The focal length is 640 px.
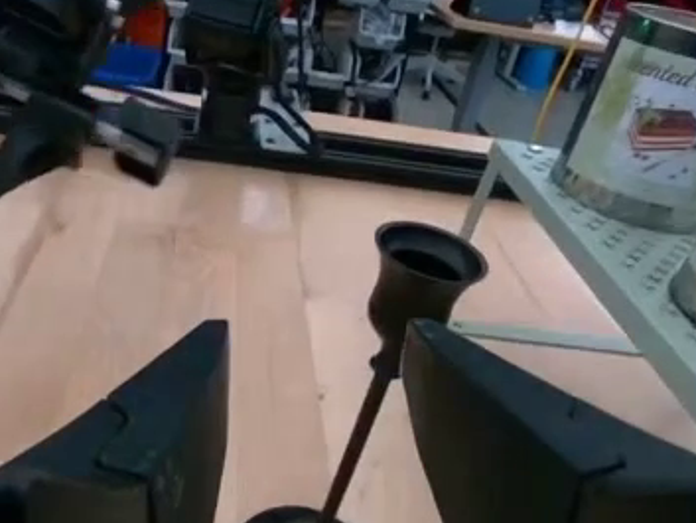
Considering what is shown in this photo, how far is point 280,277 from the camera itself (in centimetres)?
45.8

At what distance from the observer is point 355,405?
1.202ft

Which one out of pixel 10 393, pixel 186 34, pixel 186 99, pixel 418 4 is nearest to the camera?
pixel 10 393

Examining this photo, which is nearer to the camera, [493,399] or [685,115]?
[493,399]

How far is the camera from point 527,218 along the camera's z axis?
64.0 cm

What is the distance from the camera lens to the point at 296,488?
30.8 cm

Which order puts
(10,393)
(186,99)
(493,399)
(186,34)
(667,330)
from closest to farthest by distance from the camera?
1. (493,399)
2. (667,330)
3. (10,393)
4. (186,34)
5. (186,99)

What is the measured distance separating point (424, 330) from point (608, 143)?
24.0 cm

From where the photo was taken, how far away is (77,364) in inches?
13.25

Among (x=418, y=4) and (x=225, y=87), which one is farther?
(x=418, y=4)

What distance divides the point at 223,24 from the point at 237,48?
2.6 cm

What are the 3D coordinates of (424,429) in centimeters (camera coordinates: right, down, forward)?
(1.1, 2.5, 9.8)

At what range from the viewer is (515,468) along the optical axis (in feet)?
0.239

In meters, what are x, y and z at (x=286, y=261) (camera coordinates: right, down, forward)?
(-0.048, 0.000, 0.478)

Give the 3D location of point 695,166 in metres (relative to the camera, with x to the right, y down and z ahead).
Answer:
(0.151, -0.042, 0.302)

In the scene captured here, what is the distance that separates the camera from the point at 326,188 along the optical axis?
60.0 centimetres

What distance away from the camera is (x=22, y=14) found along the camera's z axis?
0.284 meters

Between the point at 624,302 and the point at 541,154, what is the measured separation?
142 mm

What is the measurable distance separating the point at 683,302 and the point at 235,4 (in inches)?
16.16

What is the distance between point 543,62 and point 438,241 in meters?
4.014

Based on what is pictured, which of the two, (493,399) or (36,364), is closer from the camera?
(493,399)

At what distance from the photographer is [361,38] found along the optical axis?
6.761 feet

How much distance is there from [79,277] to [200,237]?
0.338 feet
